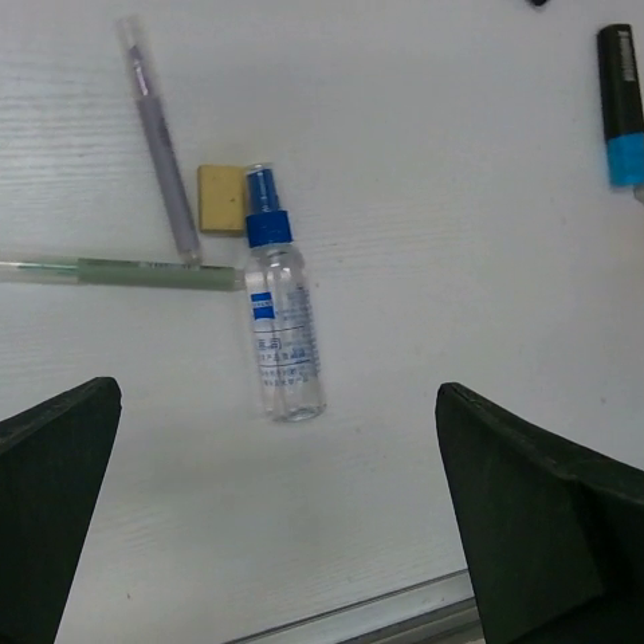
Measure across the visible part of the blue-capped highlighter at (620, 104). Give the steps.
Physical span ≈ 2.5 cm
Edges: (602, 107), (642, 102)
Apparent span = √((642 - 602)² + (107 - 102)²) = 40 px
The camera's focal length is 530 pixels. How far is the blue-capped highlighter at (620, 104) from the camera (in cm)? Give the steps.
Depth = focal length · physical span / apparent span = 530 · 2.5 / 40 = 33.1 cm
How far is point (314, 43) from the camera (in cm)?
28.5
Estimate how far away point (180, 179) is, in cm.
26.1
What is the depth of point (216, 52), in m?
0.269
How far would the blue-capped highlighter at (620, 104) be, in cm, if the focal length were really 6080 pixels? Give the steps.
Depth = focal length · physical span / apparent span = 6080 · 2.5 / 40 = 380.0 cm
